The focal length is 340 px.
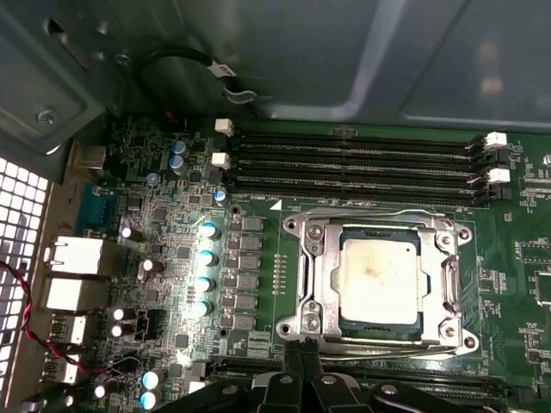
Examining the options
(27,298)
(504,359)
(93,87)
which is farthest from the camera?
(504,359)

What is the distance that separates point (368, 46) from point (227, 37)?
0.06 meters

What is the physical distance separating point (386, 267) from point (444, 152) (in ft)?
0.25

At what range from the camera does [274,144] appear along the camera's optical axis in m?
0.20

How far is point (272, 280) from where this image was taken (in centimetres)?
18.3

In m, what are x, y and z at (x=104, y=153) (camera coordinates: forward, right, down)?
(0.176, -0.088, -0.030)

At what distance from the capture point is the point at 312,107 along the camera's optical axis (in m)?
0.20

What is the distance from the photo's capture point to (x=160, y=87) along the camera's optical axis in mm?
178

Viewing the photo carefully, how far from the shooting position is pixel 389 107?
0.19 metres

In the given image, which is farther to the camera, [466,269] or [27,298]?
[466,269]

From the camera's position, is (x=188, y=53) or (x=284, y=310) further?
(x=284, y=310)

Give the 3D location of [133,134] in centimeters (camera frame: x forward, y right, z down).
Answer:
(20.6, -8.6, -4.7)

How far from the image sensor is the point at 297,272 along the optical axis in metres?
0.18

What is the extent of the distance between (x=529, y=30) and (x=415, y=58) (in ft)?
0.13

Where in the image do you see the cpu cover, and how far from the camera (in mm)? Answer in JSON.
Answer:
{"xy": [452, 277], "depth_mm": 175}

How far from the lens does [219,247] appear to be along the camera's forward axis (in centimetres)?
18.8

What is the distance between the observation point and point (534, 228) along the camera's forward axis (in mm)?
185

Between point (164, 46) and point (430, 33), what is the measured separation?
0.11 m
